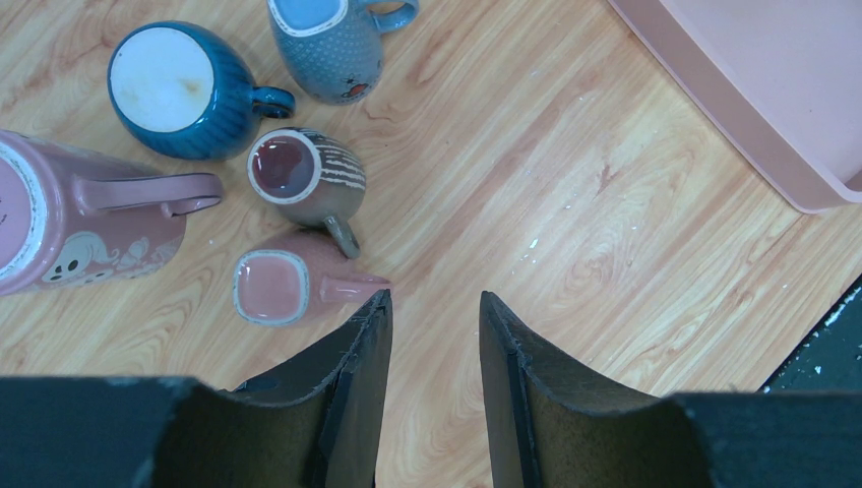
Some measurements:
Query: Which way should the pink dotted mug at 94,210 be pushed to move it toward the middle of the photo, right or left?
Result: right
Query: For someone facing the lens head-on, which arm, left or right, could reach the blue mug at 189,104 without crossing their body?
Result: right
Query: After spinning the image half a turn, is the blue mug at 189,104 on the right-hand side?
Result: yes
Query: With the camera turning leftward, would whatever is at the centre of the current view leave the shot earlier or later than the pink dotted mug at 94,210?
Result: earlier
